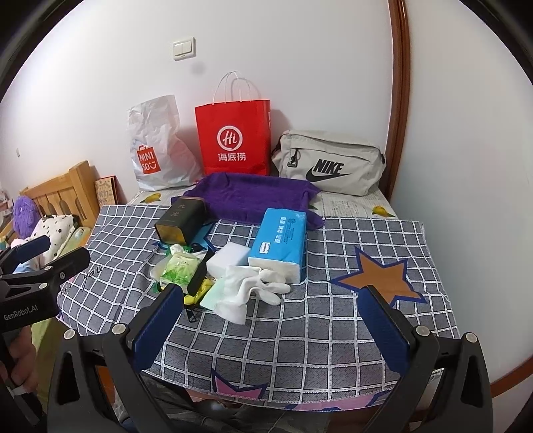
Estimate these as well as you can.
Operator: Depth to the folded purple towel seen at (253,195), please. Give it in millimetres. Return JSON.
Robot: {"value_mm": 611}
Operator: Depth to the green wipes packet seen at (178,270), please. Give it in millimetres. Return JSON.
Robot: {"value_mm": 316}
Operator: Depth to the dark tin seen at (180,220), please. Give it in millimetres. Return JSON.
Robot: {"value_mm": 413}
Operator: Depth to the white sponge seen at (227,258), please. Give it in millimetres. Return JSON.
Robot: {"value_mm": 361}
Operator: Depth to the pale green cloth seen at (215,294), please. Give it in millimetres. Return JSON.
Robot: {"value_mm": 298}
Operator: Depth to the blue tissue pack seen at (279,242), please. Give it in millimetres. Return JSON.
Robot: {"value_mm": 358}
